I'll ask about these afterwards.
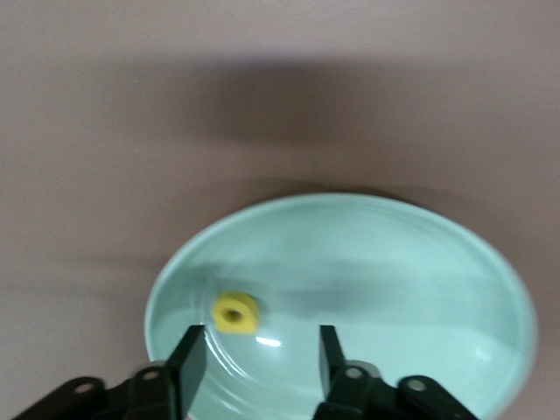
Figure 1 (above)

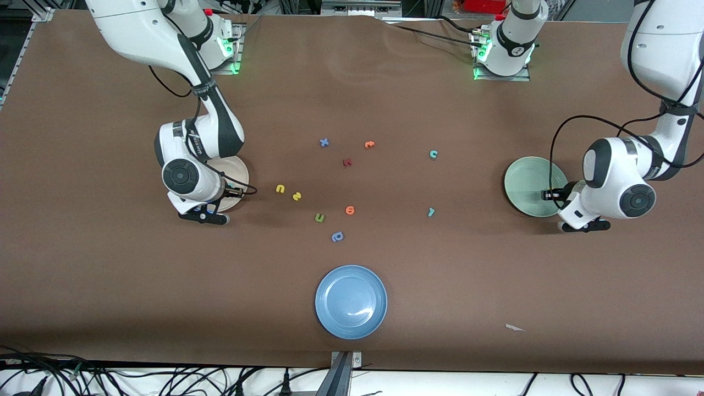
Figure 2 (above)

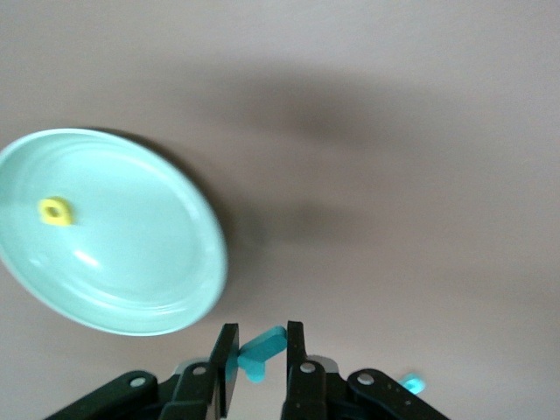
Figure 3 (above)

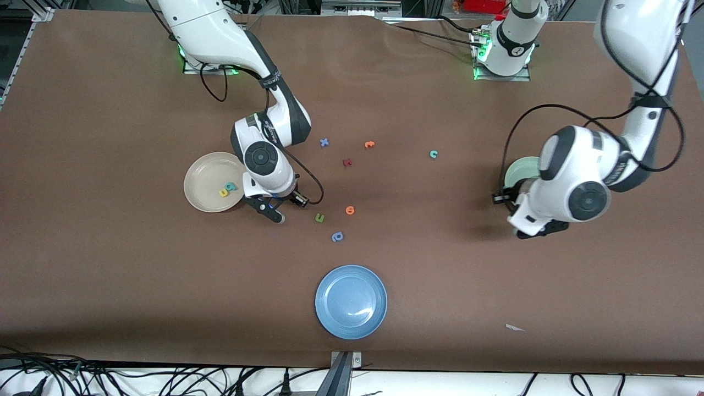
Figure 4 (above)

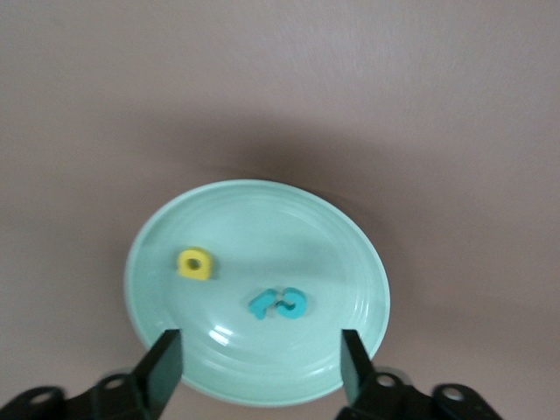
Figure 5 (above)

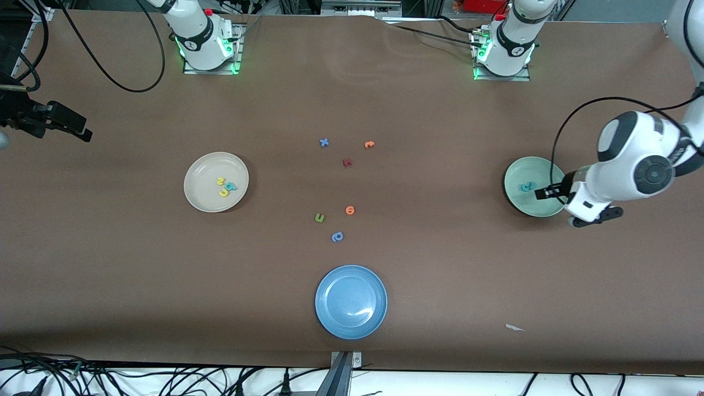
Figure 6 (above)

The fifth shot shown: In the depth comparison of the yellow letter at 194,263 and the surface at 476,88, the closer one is the surface at 476,88.
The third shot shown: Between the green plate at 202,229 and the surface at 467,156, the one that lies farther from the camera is the green plate at 202,229.
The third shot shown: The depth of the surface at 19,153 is 25cm.
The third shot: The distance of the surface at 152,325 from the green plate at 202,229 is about 11cm.
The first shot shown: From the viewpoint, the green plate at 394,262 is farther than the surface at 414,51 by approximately 4cm.
